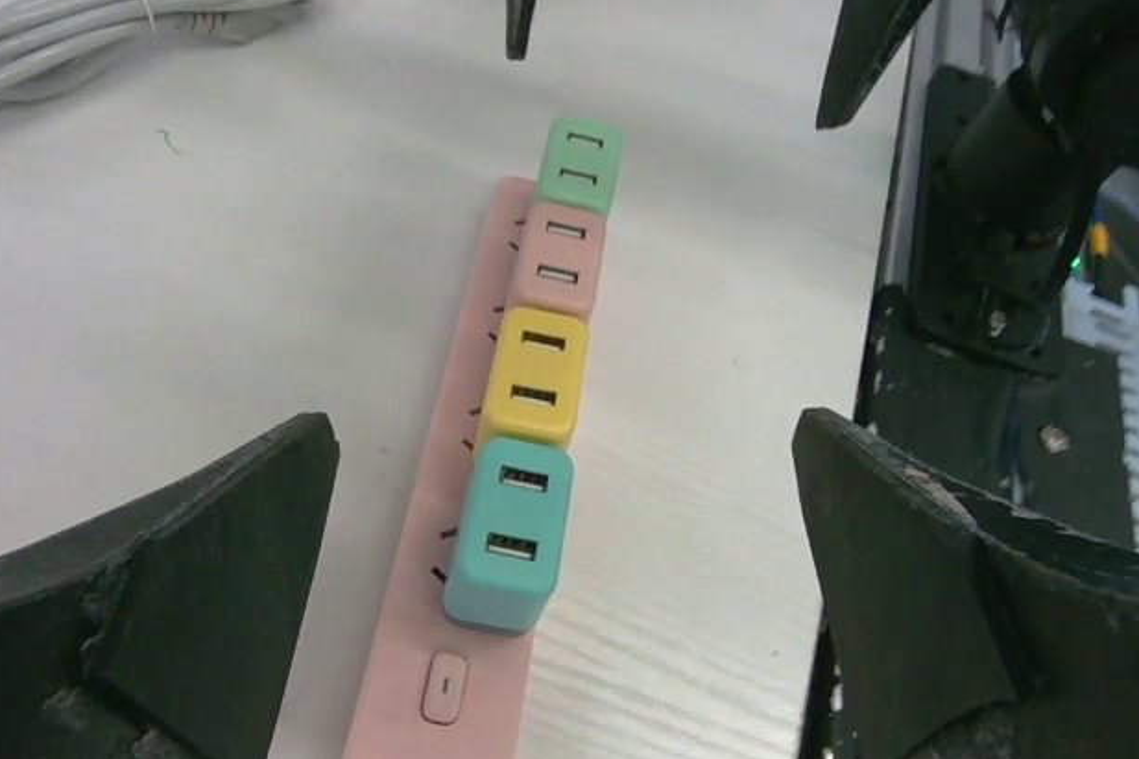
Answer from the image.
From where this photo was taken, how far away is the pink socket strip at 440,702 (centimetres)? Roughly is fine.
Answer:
21
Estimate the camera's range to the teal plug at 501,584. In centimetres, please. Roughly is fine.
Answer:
19
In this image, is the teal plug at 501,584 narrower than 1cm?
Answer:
no
